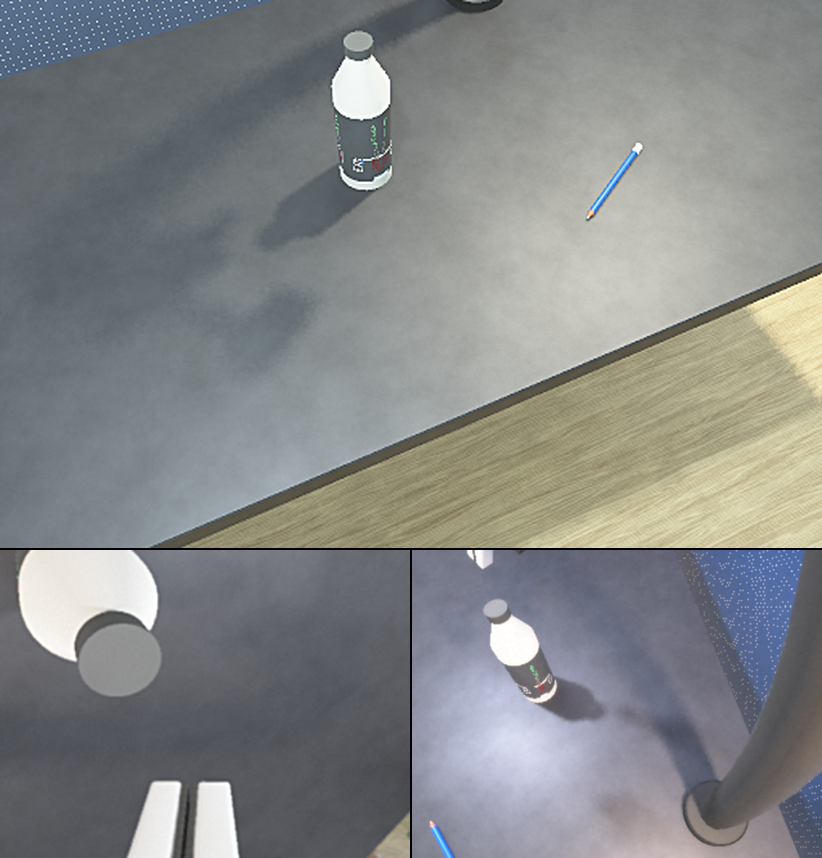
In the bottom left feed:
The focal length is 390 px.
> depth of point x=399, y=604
~18.5 in
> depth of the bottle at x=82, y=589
~6.2 in
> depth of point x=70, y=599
~6.2 in
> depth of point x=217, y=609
~14.8 in
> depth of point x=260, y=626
~16.0 in
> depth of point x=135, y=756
~17.3 in
